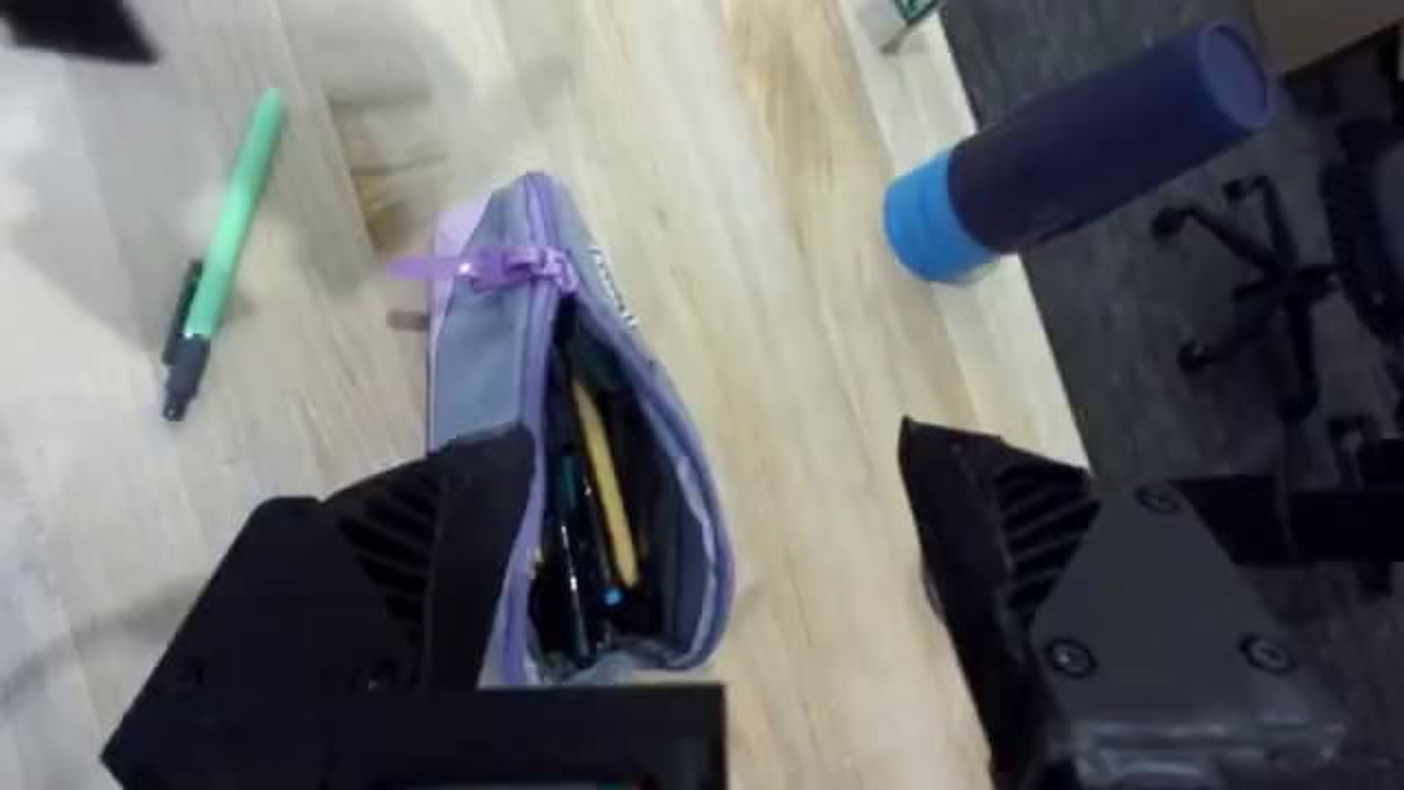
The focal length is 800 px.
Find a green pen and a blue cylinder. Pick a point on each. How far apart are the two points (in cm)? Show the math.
Green pen: at (207, 288), depth ~ 31.8 cm
Blue cylinder: at (1089, 145), depth ~ 38.6 cm
Gap across the image ~ 38.9 cm
Depth gap = 38.6 - 31.8 = 6.8 cm
Distance = sqrt(gap across the image**2 + depth gap**2) = sqrt(38.9**2 + 6.8**2) = 39.5 cm
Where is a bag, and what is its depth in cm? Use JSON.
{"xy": [538, 352], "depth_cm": 28.5}
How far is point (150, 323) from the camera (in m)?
0.314
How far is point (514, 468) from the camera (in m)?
0.175
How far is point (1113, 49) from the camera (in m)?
2.118
